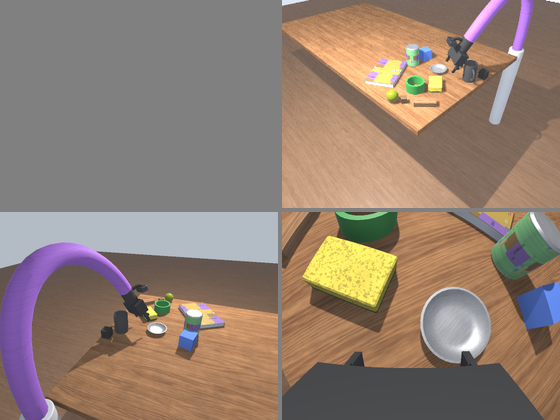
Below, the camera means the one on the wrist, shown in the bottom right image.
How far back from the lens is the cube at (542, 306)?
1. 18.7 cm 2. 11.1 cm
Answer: 1. 18.7 cm
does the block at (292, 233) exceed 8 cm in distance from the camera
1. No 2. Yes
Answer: 2. Yes
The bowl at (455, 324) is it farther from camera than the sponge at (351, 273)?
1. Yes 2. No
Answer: 1. Yes
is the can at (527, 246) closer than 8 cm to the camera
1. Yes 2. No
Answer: 2. No
